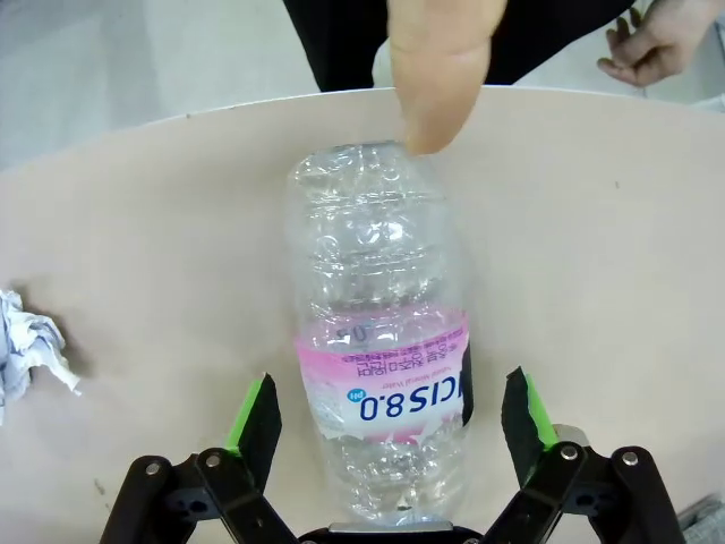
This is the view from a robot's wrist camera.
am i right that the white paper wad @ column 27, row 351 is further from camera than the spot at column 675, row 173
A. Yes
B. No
B. No
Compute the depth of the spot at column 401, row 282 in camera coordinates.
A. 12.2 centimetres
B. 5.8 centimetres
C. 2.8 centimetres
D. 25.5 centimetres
A. 12.2 centimetres
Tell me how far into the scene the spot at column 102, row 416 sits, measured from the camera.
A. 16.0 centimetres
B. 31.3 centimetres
A. 16.0 centimetres
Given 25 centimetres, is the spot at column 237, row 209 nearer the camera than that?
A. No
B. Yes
B. Yes
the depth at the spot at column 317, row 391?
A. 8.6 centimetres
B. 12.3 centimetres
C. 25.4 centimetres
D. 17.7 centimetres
B. 12.3 centimetres
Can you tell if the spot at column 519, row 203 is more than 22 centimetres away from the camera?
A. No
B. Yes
A. No
